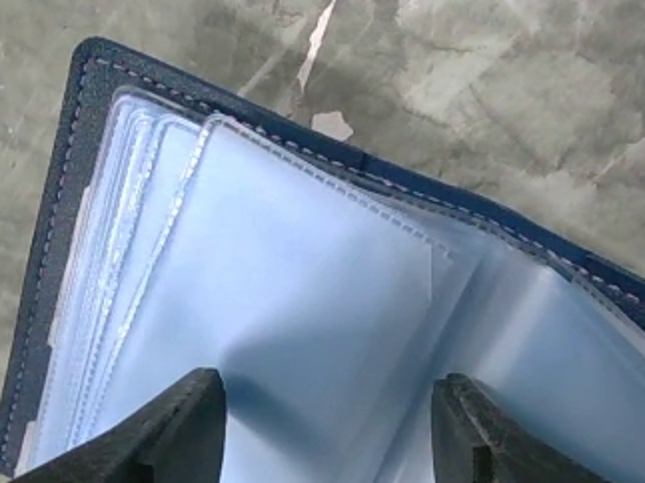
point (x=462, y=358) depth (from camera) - 14 centimeters
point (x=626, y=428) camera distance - 13 centimeters
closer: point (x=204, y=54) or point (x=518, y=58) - Point (x=518, y=58)
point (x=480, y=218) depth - 14 centimeters
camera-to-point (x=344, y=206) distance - 13 centimeters
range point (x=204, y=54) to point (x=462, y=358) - 8 centimeters
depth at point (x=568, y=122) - 13 centimeters
